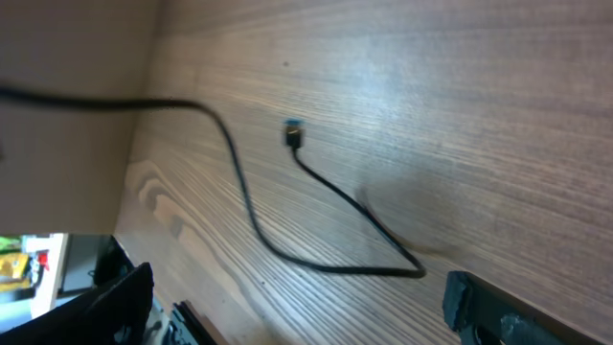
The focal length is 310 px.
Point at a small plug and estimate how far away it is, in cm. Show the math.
Pixel: (292, 124)
Opposite edges: (293, 120), (293, 149)
Span in pixels = 149 - 120 = 29 px
Physical span ≈ 3.6 cm
Distance from the camera = focal length × physical span / span in pixels = 310 × 3.6 / 29 = 38.5 cm
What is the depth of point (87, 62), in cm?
67.0
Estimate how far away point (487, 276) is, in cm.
23.6
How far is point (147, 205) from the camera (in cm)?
66.9
